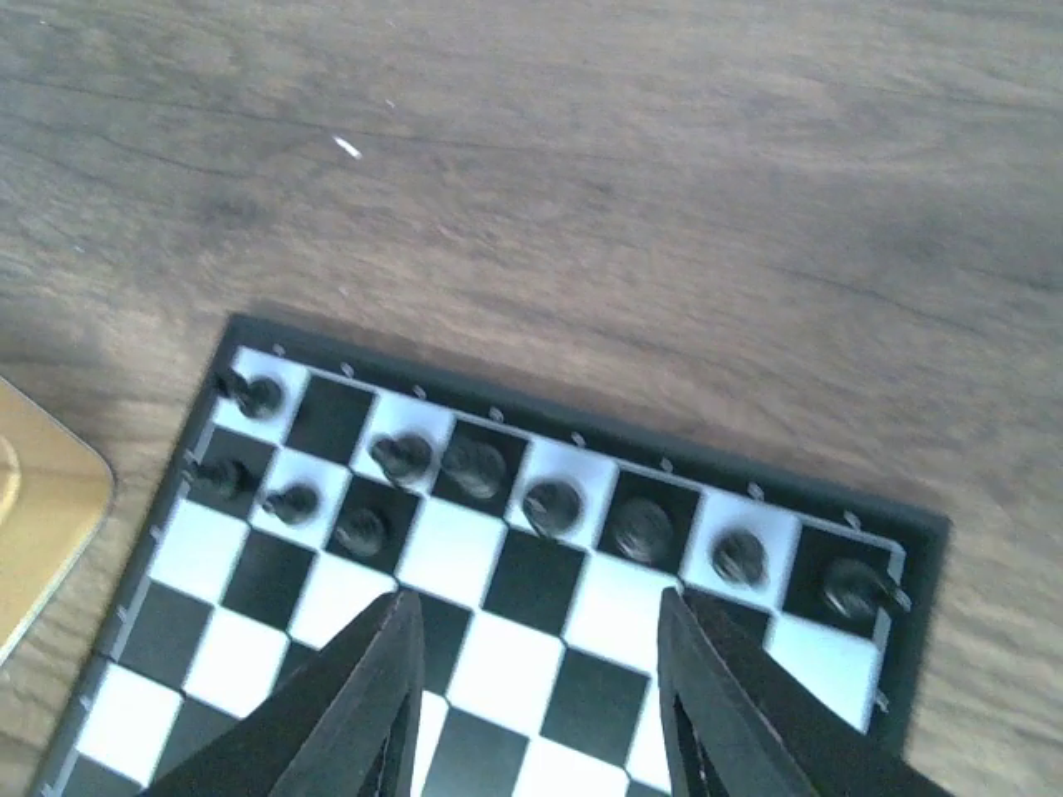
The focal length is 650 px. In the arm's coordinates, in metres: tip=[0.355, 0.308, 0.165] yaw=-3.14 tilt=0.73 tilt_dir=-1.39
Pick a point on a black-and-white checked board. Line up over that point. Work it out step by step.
Black-and-white checked board: pixel (540, 626)
Where the gripper would land: (597, 605)
Gap right in the image ≈ -0.019 m
Gap up in the image ≈ -0.007 m
Image right, in the arm's axes = (cos(yaw), sin(yaw)) = (cos(-3.14), sin(-3.14)) = (-1.000, -0.002)
Image up, in the arm's axes = (-sin(yaw), cos(yaw)) = (0.002, -1.000)
Move = gap right × image right + gap up × image up = -0.019 × (-1.000, -0.002) + (-0.007) × (0.002, -1.000) = (0.019, 0.007) m
Goal = tip + move = (0.355, 0.308) + (0.019, 0.007) = (0.374, 0.315) m
Distance to move = √(0.019² + 0.007²) = 0.02025 m
Lined up before the move (within 0.02 m)? 0.02025 ≥ 0.02, so no
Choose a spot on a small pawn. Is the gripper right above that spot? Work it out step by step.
Small pawn: pixel (259, 397)
Where the gripper would land: (597, 605)
Gap right in the image ≈ -0.127 m
Gap up in the image ≈ 0.074 m
Image right, in the arm's axes = (cos(yaw), sin(yaw)) = (cos(-3.14), sin(-3.14)) = (-1.000, -0.002)
Image up, in the arm's axes = (-sin(yaw), cos(yaw)) = (0.002, -1.000)
Move = gap right × image right + gap up × image up = -0.127 × (-1.000, -0.002) + 0.074 × (0.002, -1.000) = (0.127, -0.074) m
Goal = tip + move = (0.355, 0.308) + (0.127, -0.074) = (0.482, 0.234) m
Distance to move = √(0.127² + (-0.074)²) = 0.147 m
Lined up (within 0.02 m)? 0.147 ≥ 0.02, so no
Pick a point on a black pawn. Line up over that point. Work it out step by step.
Black pawn: pixel (552, 505)
Where the gripper would land: (597, 605)
Gap right in the image ≈ -0.015 m
Gap up in the image ≈ 0.033 m
Image right, in the arm's axes = (cos(yaw), sin(yaw)) = (cos(-3.14), sin(-3.14)) = (-1.000, -0.002)
Image up, in the arm's axes = (-sin(yaw), cos(yaw)) = (0.002, -1.000)
Move = gap right × image right + gap up × image up = -0.015 × (-1.000, -0.002) + 0.033 × (0.002, -1.000) = (0.015, -0.033) m
Goal = tip + move = (0.355, 0.308) + (0.015, -0.033) = (0.370, 0.275) m
Distance to move = √(0.015² + (-0.033)²) = 0.036 m
Lined up before the move (within 0.02 m)? 0.036 ≥ 0.02, so no
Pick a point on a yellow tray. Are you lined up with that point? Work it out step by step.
Yellow tray: pixel (57, 485)
Where the gripper would land: (597, 605)
Gap right in the image ≈ -0.206 m
Gap up in the image ≈ 0.041 m
Image right, in the arm's axes = (cos(yaw), sin(yaw)) = (cos(-3.14), sin(-3.14)) = (-1.000, -0.002)
Image up, in the arm's axes = (-sin(yaw), cos(yaw)) = (0.002, -1.000)
Move = gap right × image right + gap up × image up = -0.206 × (-1.000, -0.002) + 0.041 × (0.002, -1.000) = (0.206, -0.041) m
Goal = tip + move = (0.355, 0.308) + (0.206, -0.041) = (0.561, 0.267) m
Distance to move = √(0.206² + (-0.041)²) = 0.210 m
Lined up (within 0.02 m)? 0.210 ≥ 0.02, so no
